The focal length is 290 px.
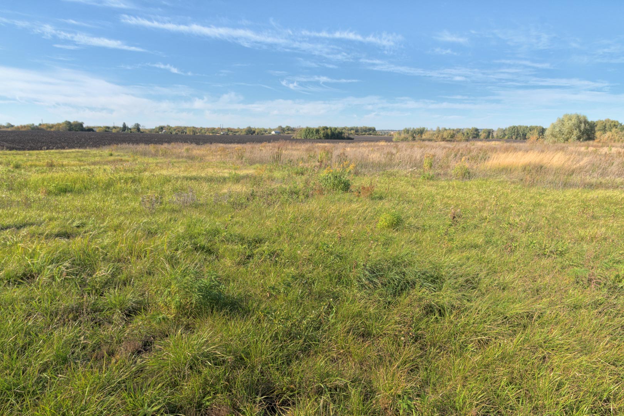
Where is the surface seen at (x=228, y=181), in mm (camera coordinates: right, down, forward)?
(-2969, -949, 10109)

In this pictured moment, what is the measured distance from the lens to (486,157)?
15539 mm

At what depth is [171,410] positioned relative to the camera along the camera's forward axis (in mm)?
1832

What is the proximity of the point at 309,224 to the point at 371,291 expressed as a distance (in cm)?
226

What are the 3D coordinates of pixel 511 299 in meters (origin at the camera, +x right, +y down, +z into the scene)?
(2.09, 0.96, 2.98)

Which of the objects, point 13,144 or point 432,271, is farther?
point 13,144

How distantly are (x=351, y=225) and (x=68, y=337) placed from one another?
402cm

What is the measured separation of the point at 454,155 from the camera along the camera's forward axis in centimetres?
1595

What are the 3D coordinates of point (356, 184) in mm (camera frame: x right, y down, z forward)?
(1488, -799, 9625)

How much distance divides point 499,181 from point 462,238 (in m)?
7.96

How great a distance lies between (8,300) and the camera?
2.57 meters

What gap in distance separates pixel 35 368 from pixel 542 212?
847 cm

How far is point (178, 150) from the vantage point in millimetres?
23984

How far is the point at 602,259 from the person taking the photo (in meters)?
4.06

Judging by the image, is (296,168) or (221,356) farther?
(296,168)

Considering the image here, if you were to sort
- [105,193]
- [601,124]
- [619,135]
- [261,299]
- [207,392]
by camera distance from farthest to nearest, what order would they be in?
[601,124]
[619,135]
[105,193]
[261,299]
[207,392]

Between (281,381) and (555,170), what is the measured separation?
15.1 metres

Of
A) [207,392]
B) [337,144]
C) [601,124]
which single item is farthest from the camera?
[601,124]

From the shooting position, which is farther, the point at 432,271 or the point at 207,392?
the point at 432,271

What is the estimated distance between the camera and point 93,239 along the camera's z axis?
3.91m

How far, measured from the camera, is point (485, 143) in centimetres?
2756

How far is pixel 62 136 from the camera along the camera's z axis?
5472cm

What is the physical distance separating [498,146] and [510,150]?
6581 mm
